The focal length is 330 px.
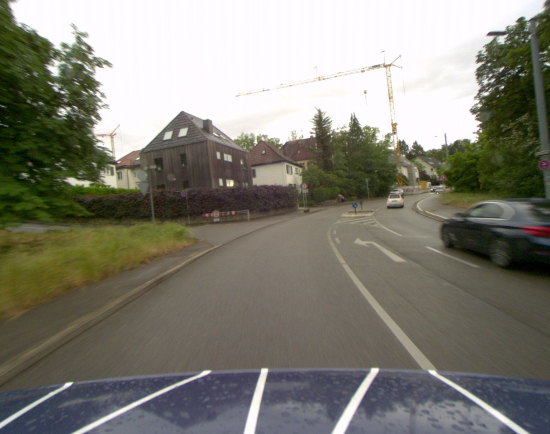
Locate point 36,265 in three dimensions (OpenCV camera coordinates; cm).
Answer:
(-391, 80, 526)

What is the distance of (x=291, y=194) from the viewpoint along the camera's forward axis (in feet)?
115

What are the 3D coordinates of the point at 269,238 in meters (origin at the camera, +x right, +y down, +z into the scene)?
(-0.28, 0.92, 14.33)

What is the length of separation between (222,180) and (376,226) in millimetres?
19923

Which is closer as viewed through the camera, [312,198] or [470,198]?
[470,198]

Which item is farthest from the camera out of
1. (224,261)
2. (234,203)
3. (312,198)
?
(312,198)

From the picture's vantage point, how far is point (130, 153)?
201 feet

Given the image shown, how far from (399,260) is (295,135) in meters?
73.1

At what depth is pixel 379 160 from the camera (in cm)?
6263

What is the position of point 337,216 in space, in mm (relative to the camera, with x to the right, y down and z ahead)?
(5083, -71, 26751)

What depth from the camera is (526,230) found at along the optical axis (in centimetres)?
629

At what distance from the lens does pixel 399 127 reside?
7605 centimetres

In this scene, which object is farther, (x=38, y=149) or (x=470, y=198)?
(x=470, y=198)

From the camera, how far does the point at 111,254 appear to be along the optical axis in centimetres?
802

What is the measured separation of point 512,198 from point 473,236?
1725cm

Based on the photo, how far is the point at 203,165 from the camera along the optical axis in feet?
106

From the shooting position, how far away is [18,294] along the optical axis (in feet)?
16.0

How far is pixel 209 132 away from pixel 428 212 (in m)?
23.0

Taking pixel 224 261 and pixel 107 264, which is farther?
pixel 224 261

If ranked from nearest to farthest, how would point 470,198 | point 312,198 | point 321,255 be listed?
point 321,255 → point 470,198 → point 312,198

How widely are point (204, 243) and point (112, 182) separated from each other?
40434 millimetres

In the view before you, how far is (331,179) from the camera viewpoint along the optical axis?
4873cm

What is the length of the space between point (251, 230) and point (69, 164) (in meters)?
9.30
